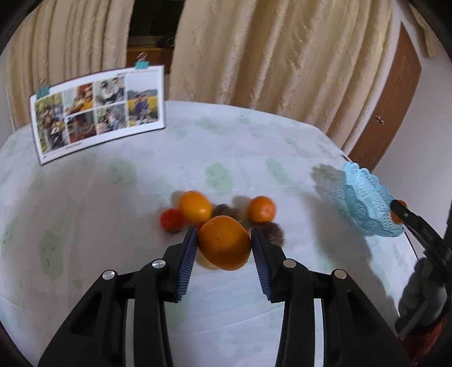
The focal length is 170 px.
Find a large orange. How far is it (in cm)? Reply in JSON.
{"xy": [224, 242], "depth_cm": 11.1}
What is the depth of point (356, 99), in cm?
70.0
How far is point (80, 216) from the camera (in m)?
0.166
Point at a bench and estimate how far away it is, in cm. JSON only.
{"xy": [112, 197], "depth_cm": 20.2}
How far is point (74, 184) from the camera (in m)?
0.195
